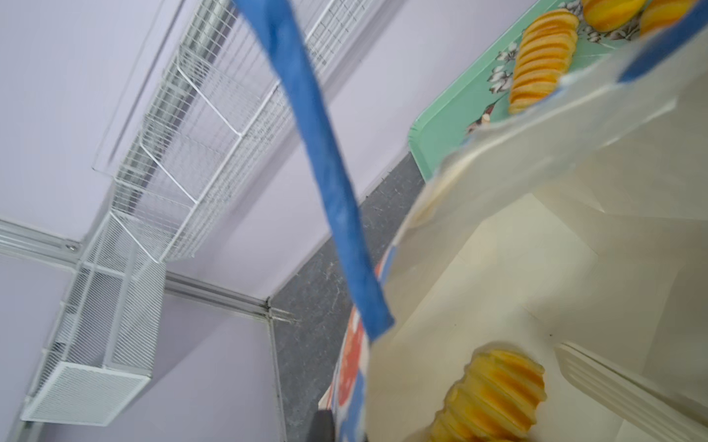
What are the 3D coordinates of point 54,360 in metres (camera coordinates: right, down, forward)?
(-0.439, 0.191, 0.442)

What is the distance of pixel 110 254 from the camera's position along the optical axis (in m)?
0.579

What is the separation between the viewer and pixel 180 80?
17.98 inches

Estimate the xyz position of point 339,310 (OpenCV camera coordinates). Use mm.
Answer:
(-29, 158, 611)

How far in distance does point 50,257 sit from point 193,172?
290 mm

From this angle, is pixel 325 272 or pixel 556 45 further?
pixel 325 272

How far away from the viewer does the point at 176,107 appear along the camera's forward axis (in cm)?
48.3

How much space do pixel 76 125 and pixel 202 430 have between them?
50.8 centimetres

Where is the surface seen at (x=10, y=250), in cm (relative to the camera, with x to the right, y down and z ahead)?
(-57.5, 4.7, 50.9)

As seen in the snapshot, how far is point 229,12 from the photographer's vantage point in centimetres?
43.4

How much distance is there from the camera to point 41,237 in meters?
0.535

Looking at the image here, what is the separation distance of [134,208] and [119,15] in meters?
0.283

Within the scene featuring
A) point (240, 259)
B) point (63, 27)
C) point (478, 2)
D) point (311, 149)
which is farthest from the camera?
point (240, 259)

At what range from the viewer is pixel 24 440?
0.374 metres

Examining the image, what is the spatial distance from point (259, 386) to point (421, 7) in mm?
731

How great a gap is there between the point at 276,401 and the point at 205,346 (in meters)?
0.193

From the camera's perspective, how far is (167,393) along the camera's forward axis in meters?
0.558

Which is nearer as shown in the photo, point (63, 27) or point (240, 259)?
point (63, 27)

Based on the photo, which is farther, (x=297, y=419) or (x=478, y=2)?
(x=297, y=419)

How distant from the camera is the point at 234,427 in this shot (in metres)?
0.604

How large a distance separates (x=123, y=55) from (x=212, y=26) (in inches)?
4.69

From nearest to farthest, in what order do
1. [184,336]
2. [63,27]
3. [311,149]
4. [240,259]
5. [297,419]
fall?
[311,149]
[63,27]
[297,419]
[184,336]
[240,259]

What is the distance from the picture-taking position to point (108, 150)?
1.575ft
